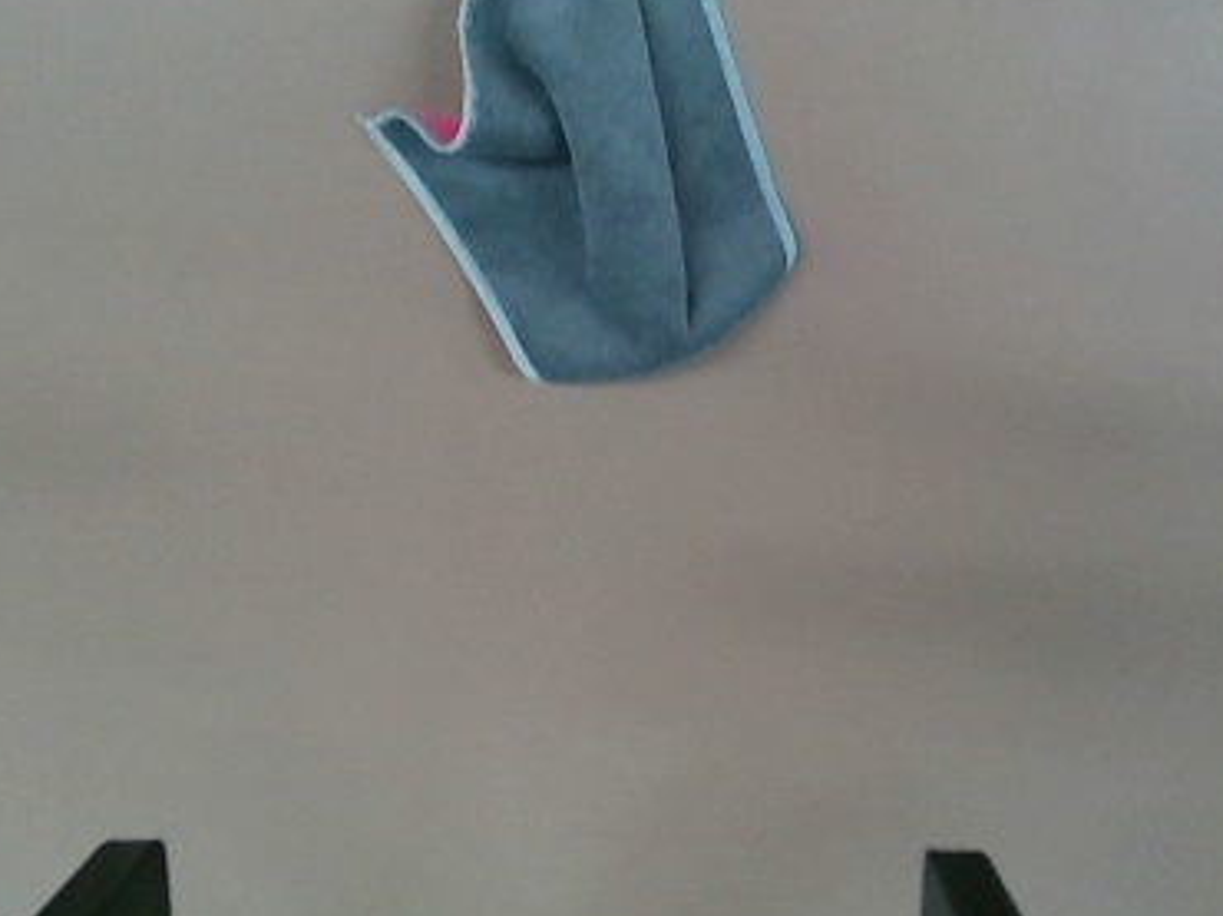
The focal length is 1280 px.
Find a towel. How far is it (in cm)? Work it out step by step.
Pixel: (603, 196)
Endpoints: (416, 193), (718, 3)
Size in pixels = √((718 - 416)² + (193 - 3)²) = 357 px
Actual size ≈ 15.9 cm
Distance = focal length · actual size / size in pixels = 1280 · 15.9 / 357 = 57.0 cm
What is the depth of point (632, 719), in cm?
66.1
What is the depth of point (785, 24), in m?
0.564
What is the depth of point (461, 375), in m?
0.608
